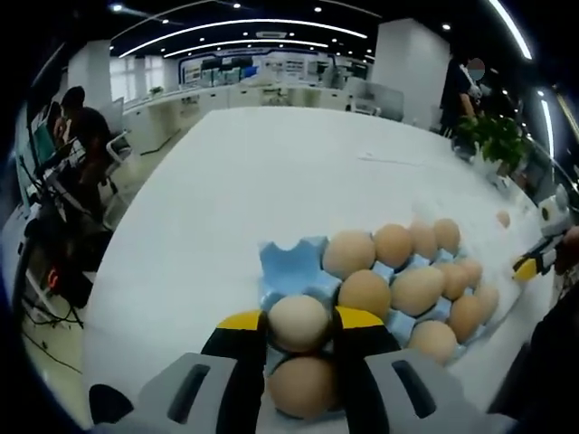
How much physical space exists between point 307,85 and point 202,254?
3.06 metres

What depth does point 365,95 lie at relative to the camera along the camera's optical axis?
7.353 feet

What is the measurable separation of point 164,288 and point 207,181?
197mm

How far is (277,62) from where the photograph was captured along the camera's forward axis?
147.24 inches

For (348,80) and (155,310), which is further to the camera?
(348,80)

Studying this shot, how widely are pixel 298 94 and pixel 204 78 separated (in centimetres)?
346.5

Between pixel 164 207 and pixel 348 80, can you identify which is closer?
pixel 164 207

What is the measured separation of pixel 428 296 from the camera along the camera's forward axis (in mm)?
113

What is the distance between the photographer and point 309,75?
3626mm

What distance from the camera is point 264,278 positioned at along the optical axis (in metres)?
0.15

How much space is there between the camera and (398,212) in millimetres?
269

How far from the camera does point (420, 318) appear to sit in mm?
116

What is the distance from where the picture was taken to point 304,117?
2.144 feet

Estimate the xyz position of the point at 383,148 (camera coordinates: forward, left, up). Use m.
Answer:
(0.481, -0.249, 0.205)

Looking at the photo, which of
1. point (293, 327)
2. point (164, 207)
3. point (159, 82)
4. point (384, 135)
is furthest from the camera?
point (159, 82)

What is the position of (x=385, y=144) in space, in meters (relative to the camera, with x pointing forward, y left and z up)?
(0.521, -0.282, 0.239)

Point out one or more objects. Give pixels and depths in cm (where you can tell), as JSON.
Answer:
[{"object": "green plant", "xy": [495, 136]}, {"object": "pale egg", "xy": [298, 321], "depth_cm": 8.8}, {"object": "person", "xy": [77, 127]}, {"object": "blue egg tray", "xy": [288, 270], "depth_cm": 16.0}, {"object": "large white table", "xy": [271, 172], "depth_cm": 32.4}]

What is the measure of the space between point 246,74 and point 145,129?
188.5 centimetres
